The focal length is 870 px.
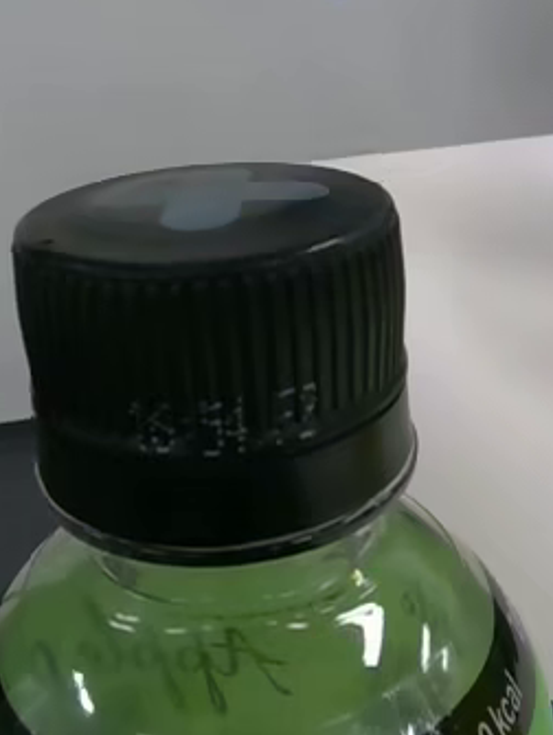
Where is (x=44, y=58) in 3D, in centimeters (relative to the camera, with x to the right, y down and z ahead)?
(-42.1, -56.3, 158.3)

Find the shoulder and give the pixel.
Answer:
(222, 722)

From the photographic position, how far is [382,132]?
174.0 cm

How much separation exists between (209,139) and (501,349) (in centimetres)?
129.4

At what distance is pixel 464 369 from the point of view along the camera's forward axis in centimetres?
48.1

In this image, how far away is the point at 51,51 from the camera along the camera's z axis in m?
1.579

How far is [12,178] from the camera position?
5.446ft

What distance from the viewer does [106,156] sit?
1674 millimetres

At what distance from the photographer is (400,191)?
0.800 meters

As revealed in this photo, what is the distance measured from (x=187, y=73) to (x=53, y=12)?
259mm

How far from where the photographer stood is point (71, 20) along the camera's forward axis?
5.133 feet

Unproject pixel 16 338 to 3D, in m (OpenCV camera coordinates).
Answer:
(-0.542, -0.059, 1.799)

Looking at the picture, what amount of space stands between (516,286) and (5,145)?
129.9 centimetres

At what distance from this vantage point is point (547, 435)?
416 mm
